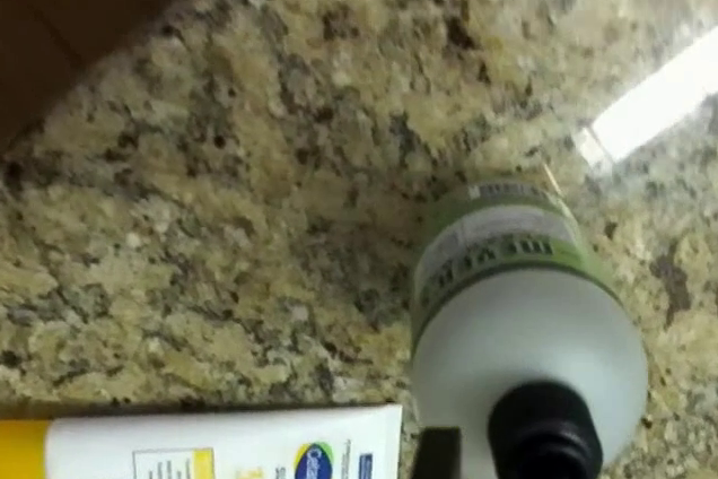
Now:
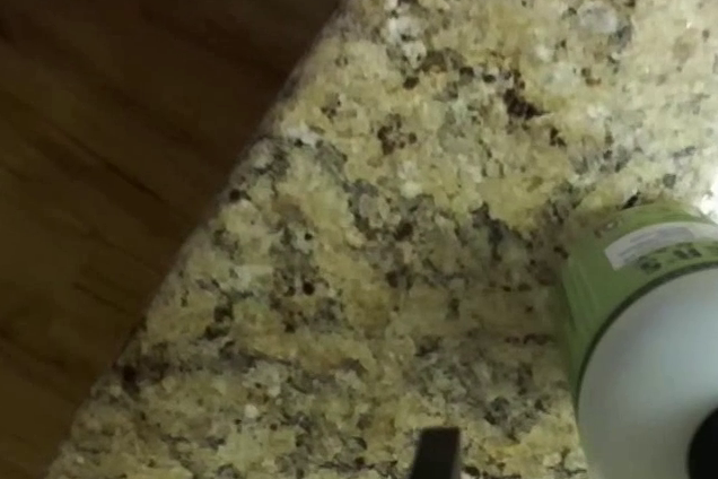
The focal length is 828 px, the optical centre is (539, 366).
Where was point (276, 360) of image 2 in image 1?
[170, 199]
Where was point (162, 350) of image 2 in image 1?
[54, 158]
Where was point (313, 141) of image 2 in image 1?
[259, 4]
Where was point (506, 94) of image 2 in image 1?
[450, 21]
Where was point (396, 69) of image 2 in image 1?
out of view
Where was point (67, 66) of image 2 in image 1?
out of view
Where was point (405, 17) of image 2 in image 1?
out of view
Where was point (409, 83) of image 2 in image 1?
out of view
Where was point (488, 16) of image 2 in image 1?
out of view
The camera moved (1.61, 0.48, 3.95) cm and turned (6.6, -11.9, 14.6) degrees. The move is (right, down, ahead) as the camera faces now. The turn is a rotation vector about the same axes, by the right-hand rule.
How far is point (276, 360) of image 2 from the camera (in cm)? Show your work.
Same point in image 1: (170, 199)
Lens distortion: small
With the camera's turn undone = (170, 199) rotated by (-6.6, 11.9, -14.6) degrees = (347, 373)
Shift in x = 347 − 276 = 71 px
Pixels from centre = 347 − 539 = -192 px
Depth = (focal length × move right − pixels from centre × move ahead) / shift = (828 × 1.61 − (-192) × 3.95) / 71 = (1333.08 − (-758.4)) / 71 = 2091.48 / 71 = 29.5 cm
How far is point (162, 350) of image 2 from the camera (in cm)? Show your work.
Same point in image 1: (54, 158)
Lens distortion: small
With the camera's turn undone = (54, 158) rotated by (-6.6, 11.9, -14.6) degrees = (246, 365)
Shift in x = 246 − 162 = 84 px
Pixels from centre = 246 − 539 = -293 px
Depth = (focal length × move right − pixels from centre × move ahead) / shift = (828 × 1.61 − (-293) × 3.95) / 84 = (1333.08 − (-1157.35)) / 84 = 2490.43 / 84 = 29.6 cm
